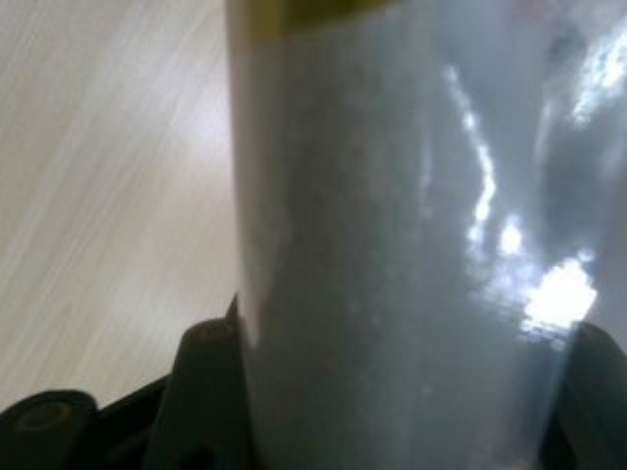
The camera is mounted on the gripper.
In this image, the depth of the point at 38,214 is roughly 228 millimeters.
As for the point at 63,157 and the point at 75,449, the farther away is the point at 63,157.
Out of the point at 155,306 and the point at 69,147, closest to the camera is the point at 69,147.
Going straight from the point at 63,157 to the point at 122,42 covers 66 millimeters.
The point at 122,42 lies at roughly 219 millimeters from the camera.
